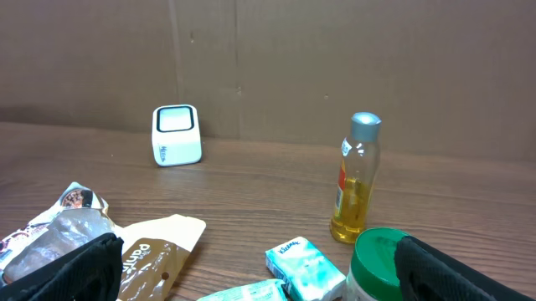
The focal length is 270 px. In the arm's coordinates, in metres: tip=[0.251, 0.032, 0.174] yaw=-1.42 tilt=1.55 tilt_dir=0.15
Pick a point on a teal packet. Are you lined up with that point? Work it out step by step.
Teal packet: at (298, 264)
Going straight down, the gripper lands: below the image
Error right in the image ≈ 0.035 m
Error up in the image ≈ 0.131 m
Image right, in the arm's axes = (cos(yaw), sin(yaw)) = (cos(-1.42), sin(-1.42)) = (0.150, -0.989)
Image up, in the arm's axes = (-sin(yaw), cos(yaw)) = (0.989, 0.150)
Move = error right · image right + error up · image up = 0.035 · (0.150, -0.989) + 0.131 · (0.989, 0.150) = (0.135, -0.015) m
Goal = tip + move = (0.251, 0.032) + (0.135, -0.015) = (0.386, 0.017) m
Distance to move = √(0.135² + (-0.015)²) = 0.136 m
Lined up (within 0.02 m)? 0.136 ≥ 0.02, so no
